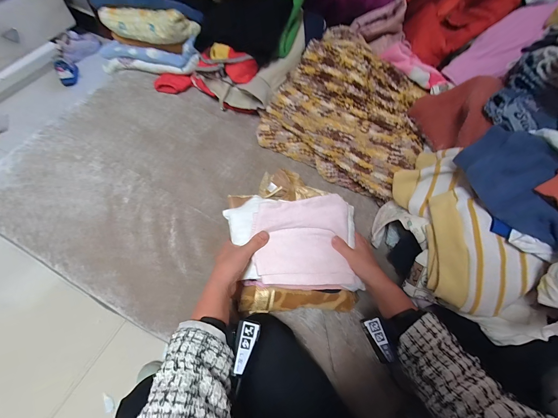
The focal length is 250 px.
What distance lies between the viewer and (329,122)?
56.5 cm

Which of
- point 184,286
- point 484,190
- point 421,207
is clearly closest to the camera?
point 484,190

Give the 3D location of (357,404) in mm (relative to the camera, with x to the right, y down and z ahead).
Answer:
(129, 321, 418)

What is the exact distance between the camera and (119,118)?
2.220 ft

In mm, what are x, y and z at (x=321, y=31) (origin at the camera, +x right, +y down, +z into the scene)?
(107, -453, 650)

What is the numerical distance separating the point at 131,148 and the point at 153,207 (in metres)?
0.188

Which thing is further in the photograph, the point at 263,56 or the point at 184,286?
the point at 263,56

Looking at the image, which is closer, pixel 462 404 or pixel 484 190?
pixel 462 404

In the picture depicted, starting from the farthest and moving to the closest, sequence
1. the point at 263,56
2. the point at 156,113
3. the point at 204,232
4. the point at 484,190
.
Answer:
the point at 156,113
the point at 263,56
the point at 204,232
the point at 484,190

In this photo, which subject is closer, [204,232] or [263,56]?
[204,232]

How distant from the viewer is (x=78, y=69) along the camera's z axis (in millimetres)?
1256

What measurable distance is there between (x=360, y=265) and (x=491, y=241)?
0.191 metres

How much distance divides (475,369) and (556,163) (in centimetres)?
30.1

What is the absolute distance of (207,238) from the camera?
0.545 m

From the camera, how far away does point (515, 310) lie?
38.6 centimetres

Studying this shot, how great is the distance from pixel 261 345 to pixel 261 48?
0.633 metres

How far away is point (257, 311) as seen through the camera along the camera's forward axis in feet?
1.549

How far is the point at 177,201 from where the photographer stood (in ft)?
1.908

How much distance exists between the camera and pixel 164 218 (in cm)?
55.7

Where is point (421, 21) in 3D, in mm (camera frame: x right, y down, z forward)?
(370, -488, 661)

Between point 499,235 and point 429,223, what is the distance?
0.090 metres

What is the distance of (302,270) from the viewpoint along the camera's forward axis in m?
0.443

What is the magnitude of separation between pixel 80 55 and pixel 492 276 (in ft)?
5.930
